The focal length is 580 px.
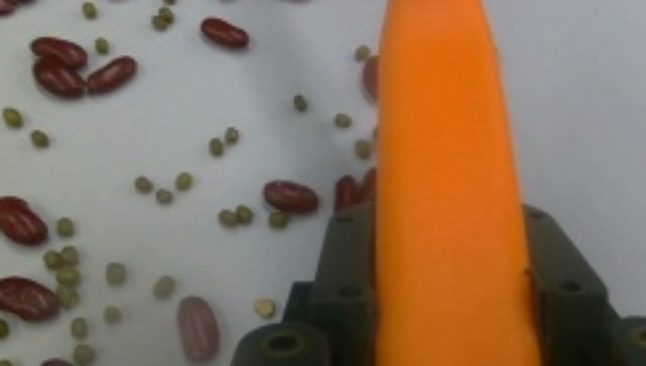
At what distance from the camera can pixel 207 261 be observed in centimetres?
15.0

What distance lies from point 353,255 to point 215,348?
6.4cm

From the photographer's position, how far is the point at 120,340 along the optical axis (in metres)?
0.139

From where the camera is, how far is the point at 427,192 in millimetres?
87

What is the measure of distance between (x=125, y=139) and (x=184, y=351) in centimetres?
6.4

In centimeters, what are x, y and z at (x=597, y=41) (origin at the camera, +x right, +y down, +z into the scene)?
(10.1, -5.2, 20.5)

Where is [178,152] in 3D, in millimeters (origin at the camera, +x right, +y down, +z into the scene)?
(-40, -8, 167)

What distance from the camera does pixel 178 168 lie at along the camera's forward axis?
165mm

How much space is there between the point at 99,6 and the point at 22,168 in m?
0.062

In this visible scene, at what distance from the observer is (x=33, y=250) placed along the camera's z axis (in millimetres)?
149

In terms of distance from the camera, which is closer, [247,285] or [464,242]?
[464,242]

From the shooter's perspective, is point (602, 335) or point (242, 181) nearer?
point (602, 335)

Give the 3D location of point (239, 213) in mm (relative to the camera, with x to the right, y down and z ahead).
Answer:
(-22, 8, 156)

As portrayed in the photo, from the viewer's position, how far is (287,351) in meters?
0.073

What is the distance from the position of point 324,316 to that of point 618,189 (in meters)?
0.133

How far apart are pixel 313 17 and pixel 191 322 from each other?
0.364 feet

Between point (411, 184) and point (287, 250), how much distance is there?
71 millimetres

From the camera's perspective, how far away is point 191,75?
182 millimetres

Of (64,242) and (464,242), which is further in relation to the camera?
(64,242)

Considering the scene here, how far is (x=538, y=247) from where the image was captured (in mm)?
87

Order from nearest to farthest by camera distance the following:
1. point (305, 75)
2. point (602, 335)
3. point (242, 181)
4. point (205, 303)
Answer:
point (602, 335)
point (205, 303)
point (242, 181)
point (305, 75)

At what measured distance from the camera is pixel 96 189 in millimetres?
160

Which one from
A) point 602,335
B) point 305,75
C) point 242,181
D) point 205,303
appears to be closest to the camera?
point 602,335
